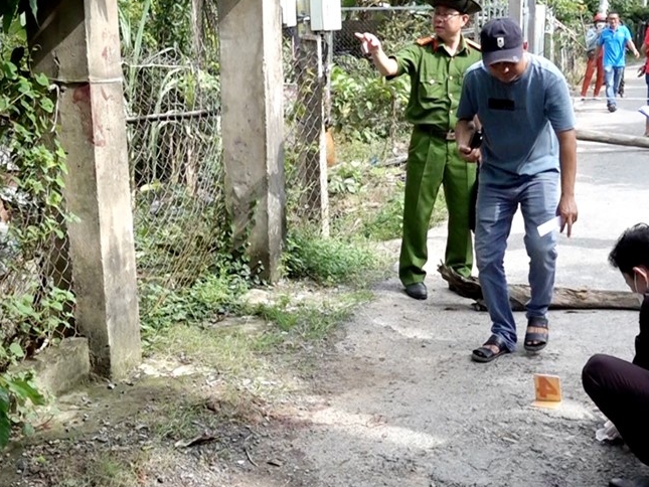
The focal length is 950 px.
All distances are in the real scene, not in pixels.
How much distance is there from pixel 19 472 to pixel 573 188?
9.89 feet

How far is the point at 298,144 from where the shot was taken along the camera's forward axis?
6.99 metres

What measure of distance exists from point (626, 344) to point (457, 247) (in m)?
1.39

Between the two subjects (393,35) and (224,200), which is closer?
(224,200)

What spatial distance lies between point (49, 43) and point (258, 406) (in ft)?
6.40

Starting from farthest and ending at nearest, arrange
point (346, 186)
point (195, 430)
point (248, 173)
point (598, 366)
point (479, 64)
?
point (346, 186) > point (248, 173) > point (479, 64) > point (195, 430) > point (598, 366)

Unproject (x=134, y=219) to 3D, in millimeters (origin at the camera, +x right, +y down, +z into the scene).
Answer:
(-1130, -141, 5644)

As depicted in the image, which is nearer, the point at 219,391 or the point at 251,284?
the point at 219,391

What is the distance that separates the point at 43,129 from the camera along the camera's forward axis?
4405 millimetres

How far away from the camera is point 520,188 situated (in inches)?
197

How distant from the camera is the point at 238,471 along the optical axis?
154 inches

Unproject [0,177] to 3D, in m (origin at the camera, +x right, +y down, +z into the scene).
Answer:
(-1.44, -0.29, 4.22)

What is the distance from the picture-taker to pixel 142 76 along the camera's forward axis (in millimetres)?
6668

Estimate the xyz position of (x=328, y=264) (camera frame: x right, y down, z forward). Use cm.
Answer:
(3, 14, 657)

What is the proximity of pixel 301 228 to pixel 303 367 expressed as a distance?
1998 mm

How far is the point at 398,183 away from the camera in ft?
30.7

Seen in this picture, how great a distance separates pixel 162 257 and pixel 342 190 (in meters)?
3.23

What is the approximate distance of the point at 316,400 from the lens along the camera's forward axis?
4.64 m

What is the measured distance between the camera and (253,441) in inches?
164

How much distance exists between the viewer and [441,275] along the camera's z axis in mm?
6584

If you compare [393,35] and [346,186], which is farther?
[393,35]

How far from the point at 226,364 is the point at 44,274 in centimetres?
104

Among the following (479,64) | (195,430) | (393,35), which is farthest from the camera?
(393,35)
